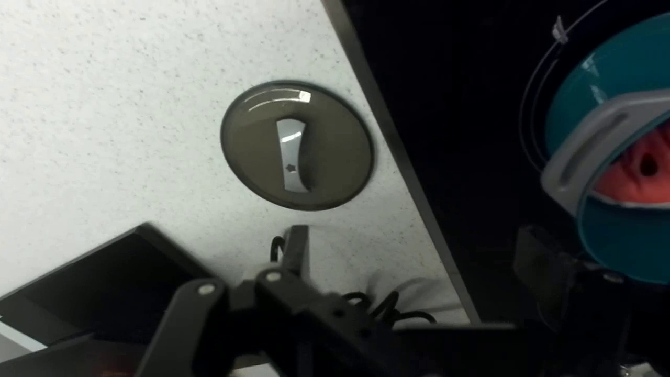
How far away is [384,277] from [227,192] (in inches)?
6.49

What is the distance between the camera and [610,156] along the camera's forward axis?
0.494 feet

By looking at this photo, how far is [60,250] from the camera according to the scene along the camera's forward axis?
0.42m

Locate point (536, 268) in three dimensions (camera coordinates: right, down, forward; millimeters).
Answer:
(74, 29, 142)

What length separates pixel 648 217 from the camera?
0.20 meters

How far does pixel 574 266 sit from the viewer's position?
4.92 inches

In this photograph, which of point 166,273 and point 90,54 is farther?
point 166,273

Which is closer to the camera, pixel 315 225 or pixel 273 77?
pixel 273 77

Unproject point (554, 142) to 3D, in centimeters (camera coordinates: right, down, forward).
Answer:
(12.0, -2.6, 21.2)

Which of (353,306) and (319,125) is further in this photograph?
(319,125)

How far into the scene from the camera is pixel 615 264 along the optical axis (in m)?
0.19

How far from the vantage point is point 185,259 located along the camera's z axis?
38.2cm

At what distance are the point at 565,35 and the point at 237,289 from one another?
203 mm

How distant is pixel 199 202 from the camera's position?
1.095ft

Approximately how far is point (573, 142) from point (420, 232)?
0.585ft

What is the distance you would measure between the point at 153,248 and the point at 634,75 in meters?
0.38

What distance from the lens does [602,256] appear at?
0.613ft
